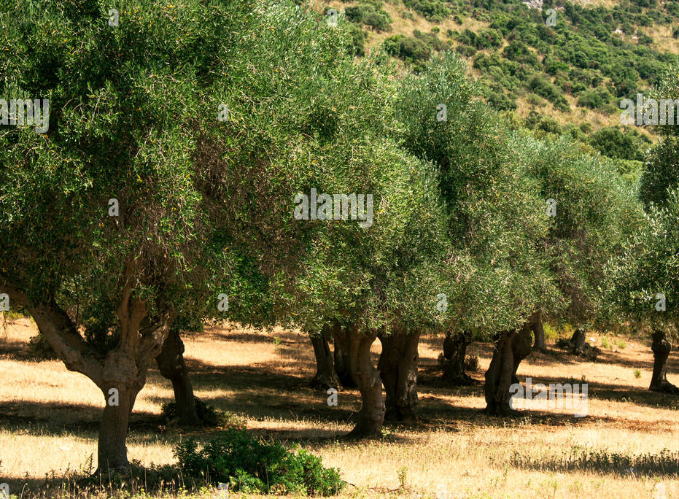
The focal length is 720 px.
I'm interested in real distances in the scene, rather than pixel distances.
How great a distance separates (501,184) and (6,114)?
15818 mm

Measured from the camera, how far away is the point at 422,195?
19976 millimetres

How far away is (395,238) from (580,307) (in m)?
15.8

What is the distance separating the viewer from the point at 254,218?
1252 cm

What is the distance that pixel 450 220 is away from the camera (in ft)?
72.3

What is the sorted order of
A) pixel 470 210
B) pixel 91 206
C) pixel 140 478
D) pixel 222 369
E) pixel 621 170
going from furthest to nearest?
pixel 621 170, pixel 222 369, pixel 470 210, pixel 140 478, pixel 91 206

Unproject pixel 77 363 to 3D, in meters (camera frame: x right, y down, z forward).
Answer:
(-4.81, 2.10, 13.18)

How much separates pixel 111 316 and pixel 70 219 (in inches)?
275

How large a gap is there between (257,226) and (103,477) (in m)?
5.41

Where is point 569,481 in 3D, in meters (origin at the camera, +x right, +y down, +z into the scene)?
(4.98, 5.02, 15.66)

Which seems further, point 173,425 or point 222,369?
point 222,369

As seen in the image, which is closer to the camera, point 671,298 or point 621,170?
point 671,298

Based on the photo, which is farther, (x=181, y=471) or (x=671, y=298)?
(x=671, y=298)

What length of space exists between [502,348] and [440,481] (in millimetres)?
16252

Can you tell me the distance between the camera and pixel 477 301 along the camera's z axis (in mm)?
21600

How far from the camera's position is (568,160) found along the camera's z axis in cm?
3208

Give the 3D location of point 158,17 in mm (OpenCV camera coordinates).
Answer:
(-2738, -3506, 10818)

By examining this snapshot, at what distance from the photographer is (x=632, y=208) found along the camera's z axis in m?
34.3

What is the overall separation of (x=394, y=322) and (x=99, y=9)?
41.5 feet

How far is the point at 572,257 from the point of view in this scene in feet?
103

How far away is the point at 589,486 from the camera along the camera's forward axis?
14992 millimetres

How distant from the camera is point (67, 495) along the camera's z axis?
11.9 metres

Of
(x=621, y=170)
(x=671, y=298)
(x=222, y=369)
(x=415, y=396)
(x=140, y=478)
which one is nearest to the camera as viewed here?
(x=140, y=478)
